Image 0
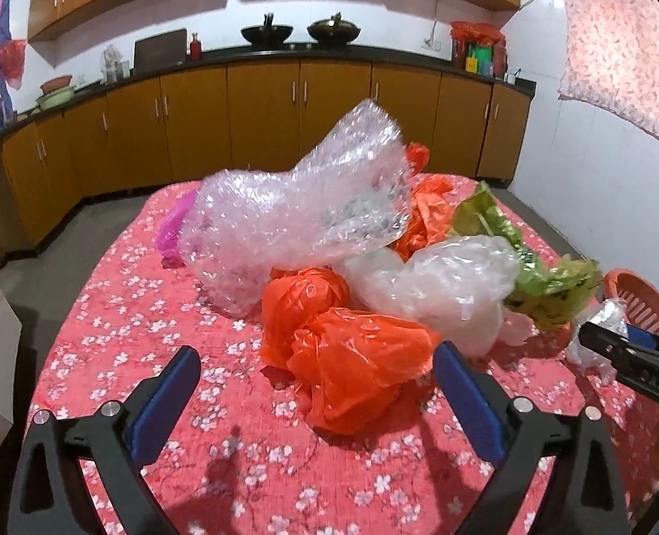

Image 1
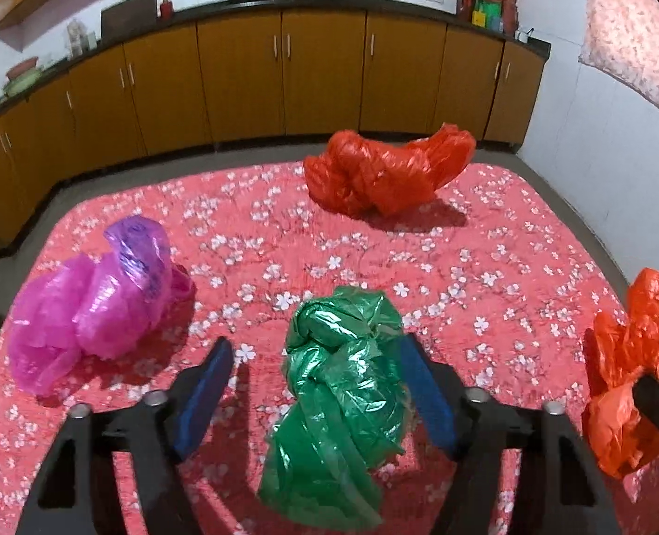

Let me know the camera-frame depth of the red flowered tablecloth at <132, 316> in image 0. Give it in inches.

7.5 in

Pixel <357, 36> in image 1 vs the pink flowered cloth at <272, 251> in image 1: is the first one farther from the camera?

Yes

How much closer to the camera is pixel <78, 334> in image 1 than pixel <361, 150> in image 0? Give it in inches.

2.4 in

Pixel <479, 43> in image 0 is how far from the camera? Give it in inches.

53.4 in

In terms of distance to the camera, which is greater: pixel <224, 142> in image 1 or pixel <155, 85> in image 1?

Pixel <224, 142> in image 1

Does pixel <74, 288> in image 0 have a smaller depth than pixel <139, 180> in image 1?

Yes

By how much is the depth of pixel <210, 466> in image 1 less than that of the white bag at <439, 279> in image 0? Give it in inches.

1.6 in

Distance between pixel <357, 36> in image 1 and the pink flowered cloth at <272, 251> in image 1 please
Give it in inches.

51.7 in

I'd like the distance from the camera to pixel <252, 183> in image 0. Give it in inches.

6.1 in

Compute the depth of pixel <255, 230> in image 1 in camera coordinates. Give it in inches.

7.7 in

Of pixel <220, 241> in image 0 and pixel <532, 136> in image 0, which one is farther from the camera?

Pixel <532, 136> in image 0

